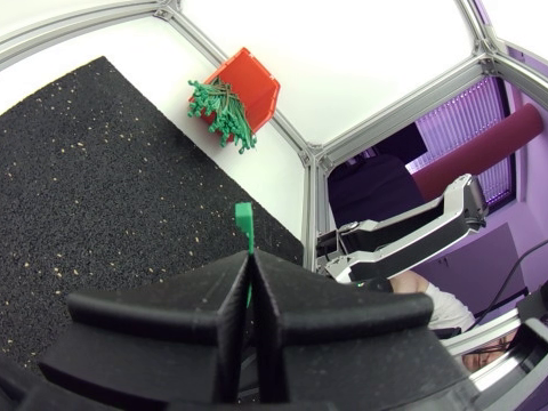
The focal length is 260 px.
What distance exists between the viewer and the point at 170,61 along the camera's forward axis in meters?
0.503

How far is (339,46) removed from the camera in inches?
24.71

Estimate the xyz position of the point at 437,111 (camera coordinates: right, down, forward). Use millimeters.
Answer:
(1852, -991, 2323)

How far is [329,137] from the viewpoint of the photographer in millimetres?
848

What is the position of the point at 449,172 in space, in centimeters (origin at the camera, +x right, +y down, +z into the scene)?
(170.5, -27.5, 207.5)

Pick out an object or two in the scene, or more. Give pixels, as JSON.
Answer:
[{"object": "tie", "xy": [244, 216]}]

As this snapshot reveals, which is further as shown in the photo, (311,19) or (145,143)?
(311,19)

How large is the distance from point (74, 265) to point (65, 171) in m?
0.114

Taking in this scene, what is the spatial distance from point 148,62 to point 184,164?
0.874ft

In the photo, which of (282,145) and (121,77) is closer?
(121,77)

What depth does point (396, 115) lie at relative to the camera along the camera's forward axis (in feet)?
2.375

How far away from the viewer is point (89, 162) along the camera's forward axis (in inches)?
10.44

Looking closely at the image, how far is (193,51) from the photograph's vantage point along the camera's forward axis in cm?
60.4

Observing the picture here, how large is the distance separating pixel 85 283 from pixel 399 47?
881 mm

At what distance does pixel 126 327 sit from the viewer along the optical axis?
0.040m

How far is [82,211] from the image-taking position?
23.9 cm

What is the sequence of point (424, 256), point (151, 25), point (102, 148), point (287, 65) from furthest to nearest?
point (287, 65) → point (151, 25) → point (424, 256) → point (102, 148)

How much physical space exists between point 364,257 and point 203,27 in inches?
29.05
